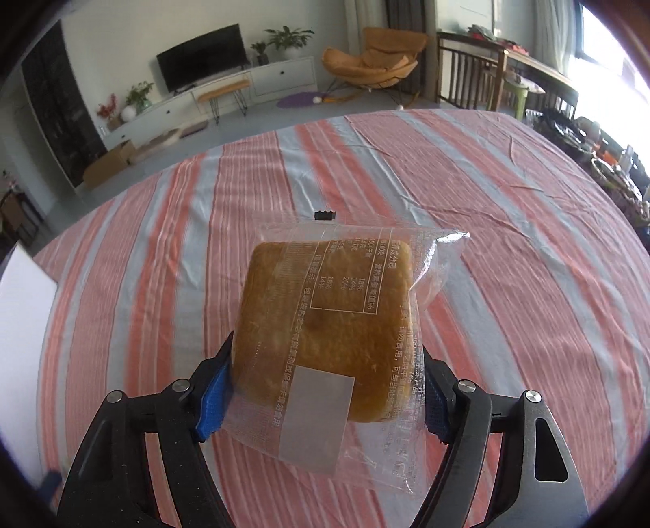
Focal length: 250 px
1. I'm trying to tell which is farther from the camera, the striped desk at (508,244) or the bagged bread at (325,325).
striped desk
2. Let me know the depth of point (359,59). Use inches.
56.7
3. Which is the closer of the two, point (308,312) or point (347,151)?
point (308,312)
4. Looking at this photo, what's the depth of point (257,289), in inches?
3.9
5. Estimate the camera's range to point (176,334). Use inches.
6.2
